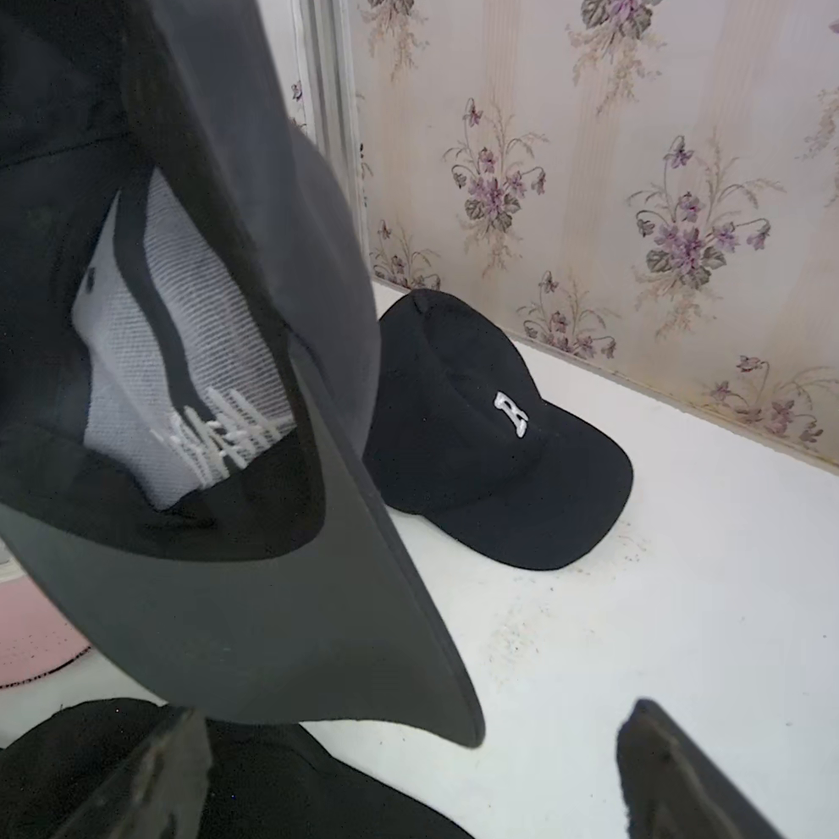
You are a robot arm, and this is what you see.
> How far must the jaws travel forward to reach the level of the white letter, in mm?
332 millimeters
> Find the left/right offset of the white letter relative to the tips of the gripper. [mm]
right: 78 millimeters
